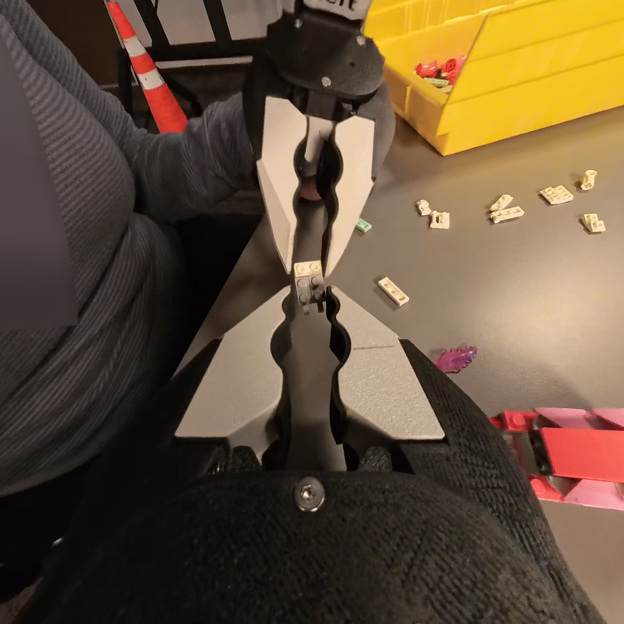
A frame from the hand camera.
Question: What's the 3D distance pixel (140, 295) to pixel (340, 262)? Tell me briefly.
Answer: 19.0 centimeters

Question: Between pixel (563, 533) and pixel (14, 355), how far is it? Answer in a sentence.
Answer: It comes to 30.0 centimeters.

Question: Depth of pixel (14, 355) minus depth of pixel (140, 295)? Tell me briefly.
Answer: Approximately -9.1 centimeters.

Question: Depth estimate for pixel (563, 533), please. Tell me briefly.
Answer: 11.4 centimeters or so.

